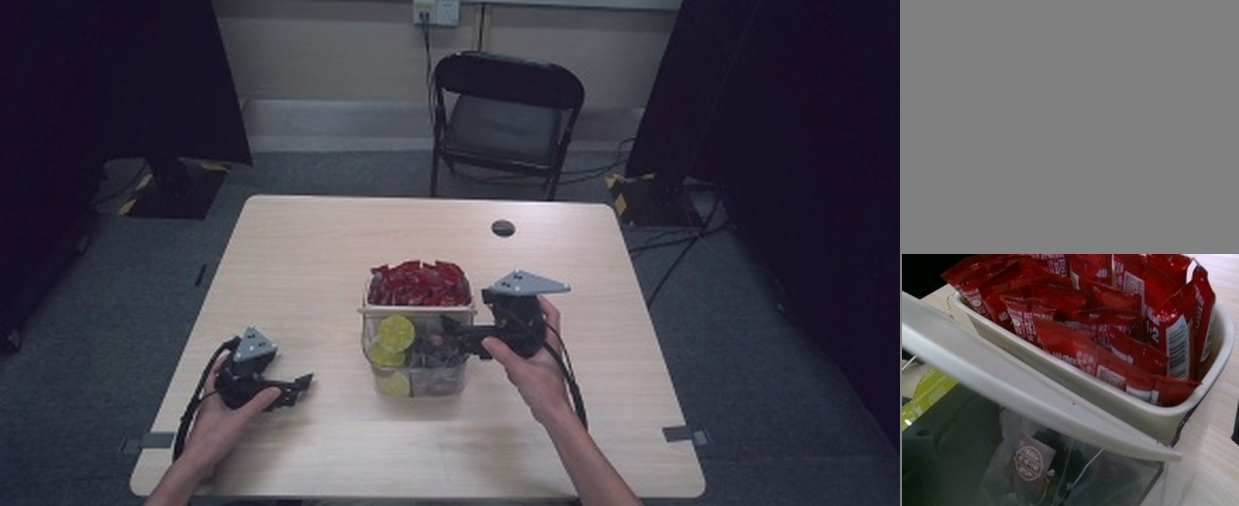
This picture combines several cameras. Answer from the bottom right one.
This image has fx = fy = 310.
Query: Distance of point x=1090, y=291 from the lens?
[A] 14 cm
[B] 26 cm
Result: [A] 14 cm
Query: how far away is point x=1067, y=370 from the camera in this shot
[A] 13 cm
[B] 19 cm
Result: [A] 13 cm
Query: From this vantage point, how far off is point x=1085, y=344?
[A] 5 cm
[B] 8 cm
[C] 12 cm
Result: [C] 12 cm
